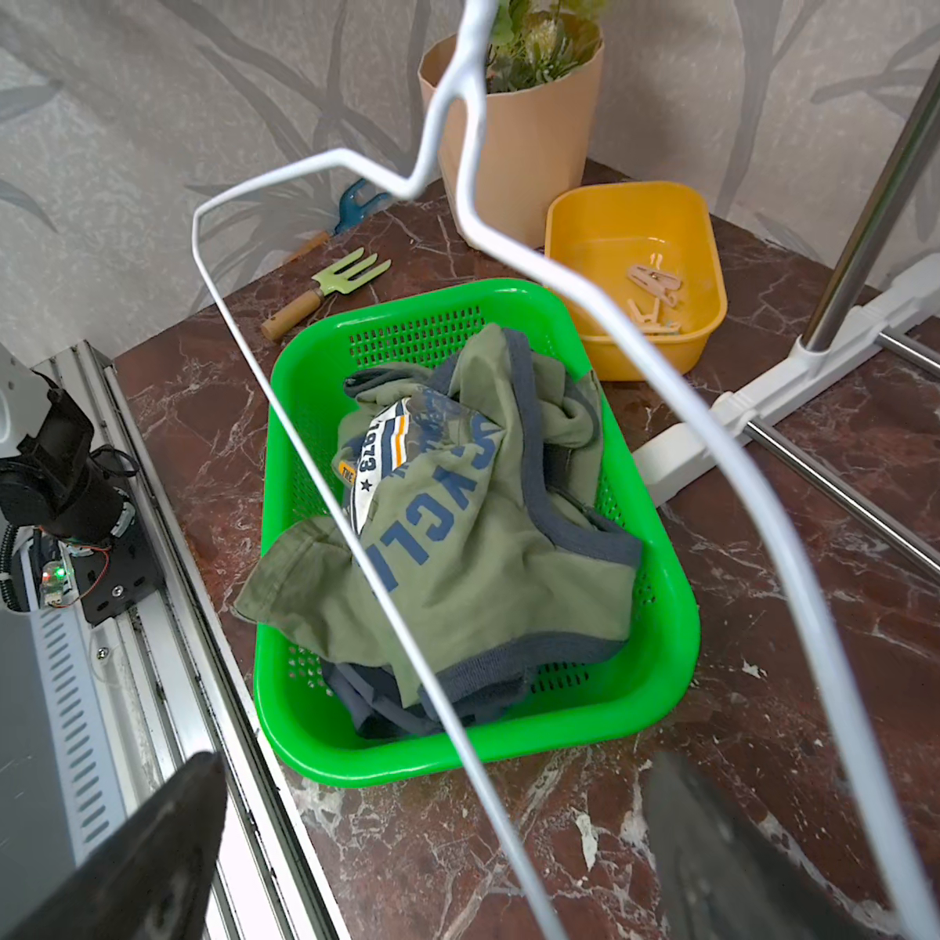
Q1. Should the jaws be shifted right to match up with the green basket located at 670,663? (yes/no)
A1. yes

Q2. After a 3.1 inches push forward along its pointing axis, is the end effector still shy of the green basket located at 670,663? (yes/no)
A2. yes

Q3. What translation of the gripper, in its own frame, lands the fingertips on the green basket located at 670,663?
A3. 5.1 inches right, 5.1 inches down and 6.1 inches forward

